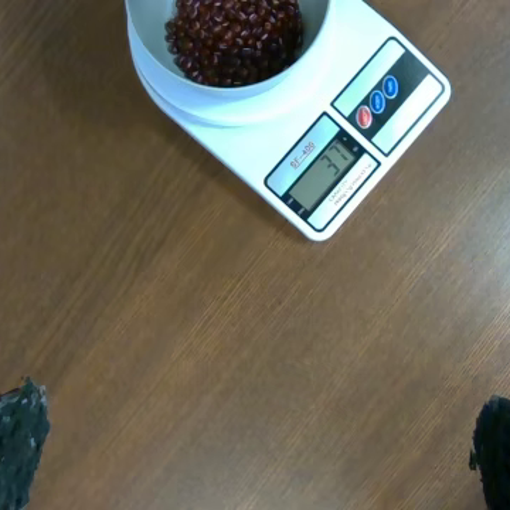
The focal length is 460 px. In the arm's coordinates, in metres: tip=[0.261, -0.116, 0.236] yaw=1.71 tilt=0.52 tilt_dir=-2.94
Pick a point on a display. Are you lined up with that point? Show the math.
Display: at (332, 163)
Where the gripper would land: (278, 322)
Gap right in the picture: about 0.038 m
Gap up in the picture: about 0.114 m
Picture right, in the arm's axes = (cos(yaw), sin(yaw)) = (cos(1.71), sin(1.71)) = (-0.139, 0.990)
Picture up, in the arm's axes = (-sin(yaw), cos(yaw)) = (-0.990, -0.139)
Move = gap right * picture right + gap up * picture up = 0.038 * (-0.139, 0.990) + 0.114 * (-0.990, -0.139) = (-0.118, 0.022) m
Target = tip + move = (0.261, -0.116) + (-0.118, 0.022) = (0.143, -0.094) m
Length of the move = sqrt((-0.118)^2 + 0.022^2) = 0.120 m
Lined up (within 0.02 m)? 0.120 >= 0.02, so no
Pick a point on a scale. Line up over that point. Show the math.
Scale: at (310, 136)
Where the gripper would land: (278, 322)
Gap right in the picture: about 0.023 m
Gap up in the picture: about 0.132 m
Picture right, in the arm's axes = (cos(yaw), sin(yaw)) = (cos(1.71), sin(1.71)) = (-0.139, 0.990)
Picture up, in the arm's axes = (-sin(yaw), cos(yaw)) = (-0.990, -0.139)
Move = gap right * picture right + gap up * picture up = 0.023 * (-0.139, 0.990) + 0.132 * (-0.990, -0.139) = (-0.134, 0.004) m
Target = tip + move = (0.261, -0.116) + (-0.134, 0.004) = (0.127, -0.112) m
Length of the move = sqrt((-0.134)^2 + 0.004^2) = 0.134 m
Lined up before moving (within 0.02 m)? 0.134 >= 0.02, so no
